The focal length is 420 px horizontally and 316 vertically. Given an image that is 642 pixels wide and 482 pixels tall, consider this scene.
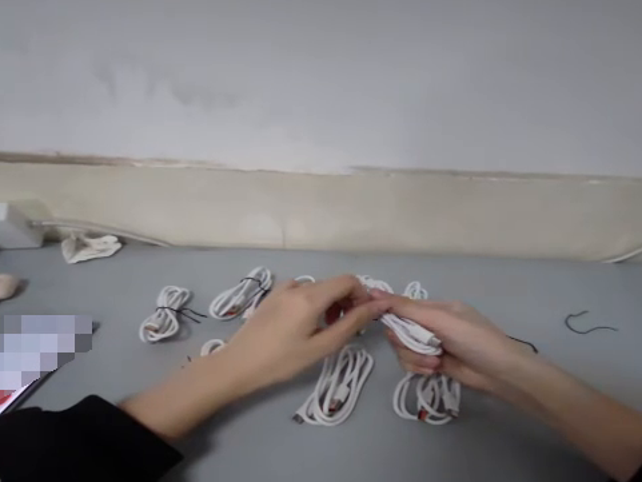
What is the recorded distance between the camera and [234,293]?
40.1 centimetres

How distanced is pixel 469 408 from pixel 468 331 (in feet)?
0.270

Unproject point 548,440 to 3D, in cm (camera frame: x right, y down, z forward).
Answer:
(15.4, 17.6, 25.2)

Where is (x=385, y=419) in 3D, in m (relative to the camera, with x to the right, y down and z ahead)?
(0.046, 0.165, 0.268)

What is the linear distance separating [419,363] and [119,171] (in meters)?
0.426

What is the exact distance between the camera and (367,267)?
1.713 ft

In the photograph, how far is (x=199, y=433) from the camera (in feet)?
0.848

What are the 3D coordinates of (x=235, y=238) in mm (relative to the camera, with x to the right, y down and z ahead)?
(-107, 0, 543)

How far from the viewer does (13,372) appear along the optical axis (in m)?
0.326

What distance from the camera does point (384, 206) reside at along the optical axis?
509 mm

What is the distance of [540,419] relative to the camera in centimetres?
23.9

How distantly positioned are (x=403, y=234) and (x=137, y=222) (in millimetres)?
328

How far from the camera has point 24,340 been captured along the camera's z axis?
340 mm

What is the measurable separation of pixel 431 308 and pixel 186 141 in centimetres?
35.1

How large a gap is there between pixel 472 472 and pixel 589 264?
0.429 m

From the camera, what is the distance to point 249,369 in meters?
0.239

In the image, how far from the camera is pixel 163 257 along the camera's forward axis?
0.518 meters
